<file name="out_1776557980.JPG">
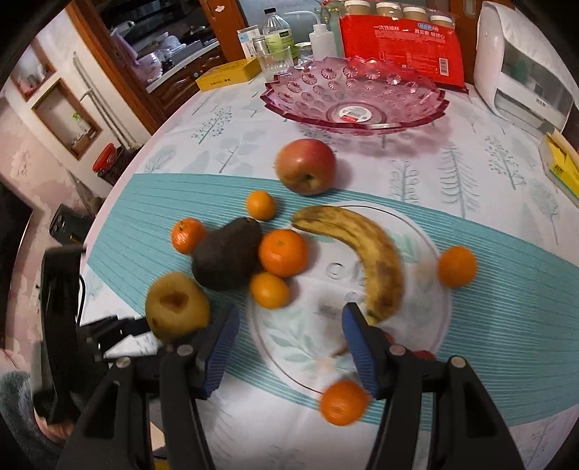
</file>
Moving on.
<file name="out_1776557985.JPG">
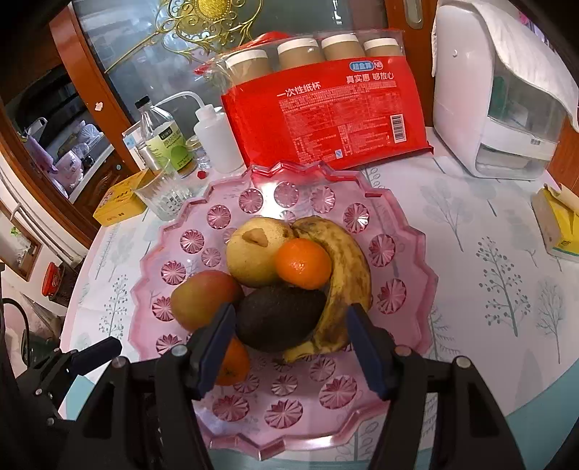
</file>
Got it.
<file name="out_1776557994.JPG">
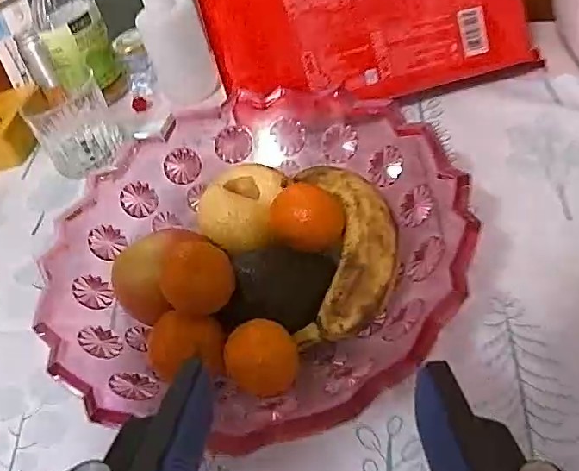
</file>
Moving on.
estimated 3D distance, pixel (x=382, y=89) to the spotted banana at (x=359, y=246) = 0.18 metres
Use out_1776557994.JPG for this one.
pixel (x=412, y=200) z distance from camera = 0.33 metres
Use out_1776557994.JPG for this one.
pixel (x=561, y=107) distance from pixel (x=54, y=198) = 0.49 metres
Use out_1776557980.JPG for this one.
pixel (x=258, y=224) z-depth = 0.22 metres
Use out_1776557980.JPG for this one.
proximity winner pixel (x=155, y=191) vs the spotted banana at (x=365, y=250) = the spotted banana at (x=365, y=250)
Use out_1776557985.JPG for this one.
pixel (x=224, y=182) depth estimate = 0.25 metres
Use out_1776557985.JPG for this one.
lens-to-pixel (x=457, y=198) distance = 0.24 metres
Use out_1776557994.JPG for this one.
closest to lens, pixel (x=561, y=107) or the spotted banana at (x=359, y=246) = the spotted banana at (x=359, y=246)
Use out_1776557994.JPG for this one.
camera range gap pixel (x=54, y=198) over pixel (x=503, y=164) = 0.10 metres
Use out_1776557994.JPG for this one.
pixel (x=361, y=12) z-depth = 0.40 metres
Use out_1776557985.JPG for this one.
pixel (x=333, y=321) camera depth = 0.16 metres
